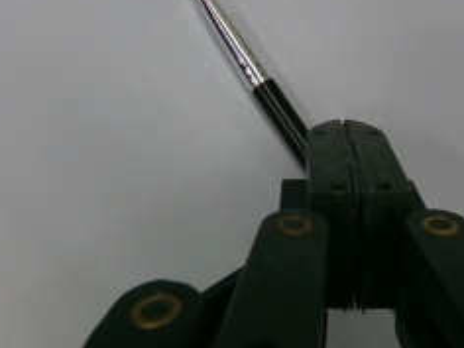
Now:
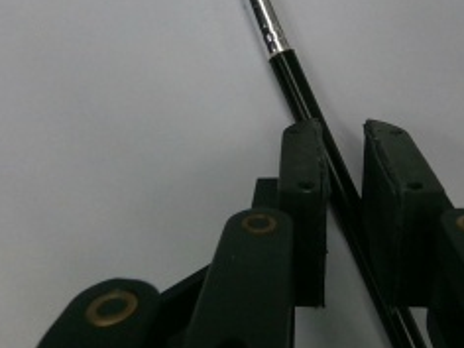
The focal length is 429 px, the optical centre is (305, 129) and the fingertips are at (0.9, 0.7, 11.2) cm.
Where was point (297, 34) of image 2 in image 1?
[275, 64]
